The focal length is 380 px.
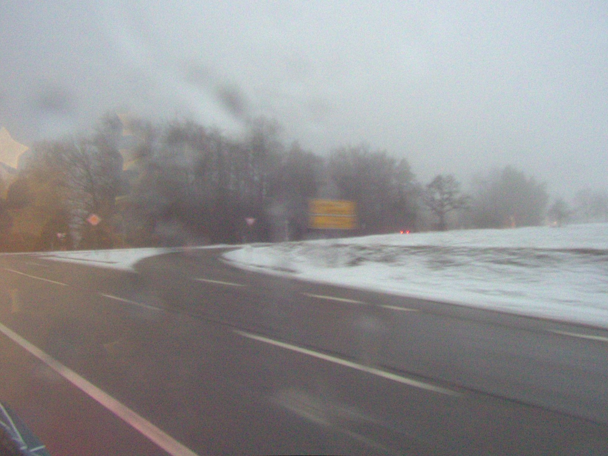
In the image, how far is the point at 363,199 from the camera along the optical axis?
18148 mm

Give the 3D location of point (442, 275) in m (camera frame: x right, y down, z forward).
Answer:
(5.36, 1.79, 14.65)

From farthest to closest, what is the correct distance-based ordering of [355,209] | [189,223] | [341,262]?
[189,223], [341,262], [355,209]

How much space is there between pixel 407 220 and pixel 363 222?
4337 cm

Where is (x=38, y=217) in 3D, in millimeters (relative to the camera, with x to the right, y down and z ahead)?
(-42869, -1731, 61767)

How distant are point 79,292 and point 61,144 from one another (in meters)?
65.8

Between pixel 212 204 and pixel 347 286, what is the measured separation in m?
49.1

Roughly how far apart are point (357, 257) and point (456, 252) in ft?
17.0

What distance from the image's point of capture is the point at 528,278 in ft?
40.4

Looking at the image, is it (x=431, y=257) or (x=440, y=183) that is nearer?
(x=431, y=257)

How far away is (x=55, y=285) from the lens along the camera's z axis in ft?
41.6

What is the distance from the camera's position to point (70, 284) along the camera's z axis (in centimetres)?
1307

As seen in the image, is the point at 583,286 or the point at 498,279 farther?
the point at 498,279

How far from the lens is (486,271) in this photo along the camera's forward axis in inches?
537

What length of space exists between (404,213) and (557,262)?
48264 millimetres

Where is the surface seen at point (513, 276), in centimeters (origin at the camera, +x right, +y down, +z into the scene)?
(708, 158, 1272)

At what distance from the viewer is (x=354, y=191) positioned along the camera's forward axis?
18.2 meters

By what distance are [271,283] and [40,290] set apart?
275 inches

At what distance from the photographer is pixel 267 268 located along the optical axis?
18242mm

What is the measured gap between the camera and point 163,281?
13788 millimetres

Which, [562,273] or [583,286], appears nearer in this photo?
[583,286]

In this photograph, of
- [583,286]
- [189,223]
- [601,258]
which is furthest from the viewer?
[189,223]

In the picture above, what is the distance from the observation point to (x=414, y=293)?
10481 millimetres
